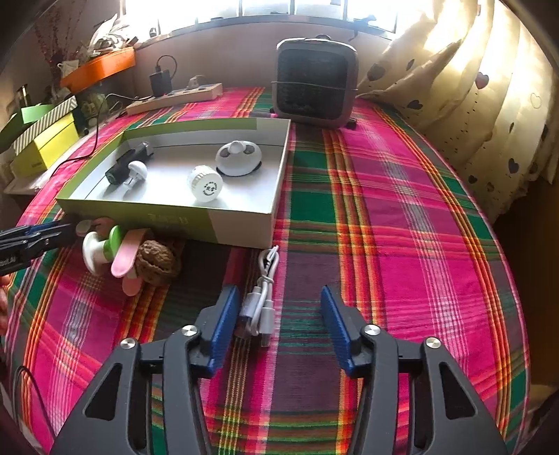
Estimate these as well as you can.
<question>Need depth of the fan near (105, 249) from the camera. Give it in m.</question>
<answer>about 0.116 m</answer>
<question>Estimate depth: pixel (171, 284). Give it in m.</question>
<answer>about 0.129 m</answer>
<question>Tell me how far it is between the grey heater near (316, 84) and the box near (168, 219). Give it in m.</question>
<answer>about 0.243 m</answer>
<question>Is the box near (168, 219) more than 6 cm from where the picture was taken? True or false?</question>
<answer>true</answer>
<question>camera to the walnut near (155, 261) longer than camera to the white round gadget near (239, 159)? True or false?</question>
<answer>false</answer>
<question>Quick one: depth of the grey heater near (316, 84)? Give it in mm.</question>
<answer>about 228 mm</answer>
